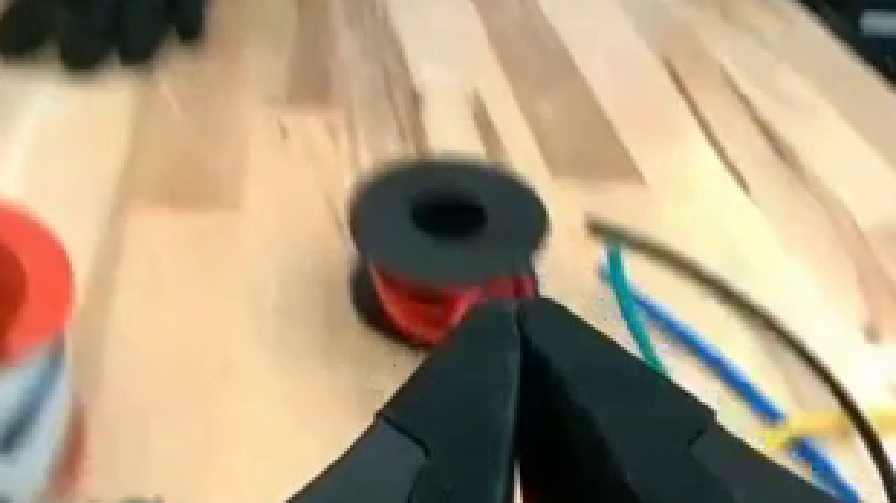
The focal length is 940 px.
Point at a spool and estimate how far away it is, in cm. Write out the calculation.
Pixel: (449, 224)
Opposite edges: (359, 252), (536, 252)
Span in the image = 536 - 359 = 177 px
True span ≈ 5.7 cm
Distance = focal length · true span / span in the image = 940 · 5.7 / 177 = 30.3 cm
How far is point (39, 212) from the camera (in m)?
0.35
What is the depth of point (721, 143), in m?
0.46
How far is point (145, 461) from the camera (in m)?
0.27
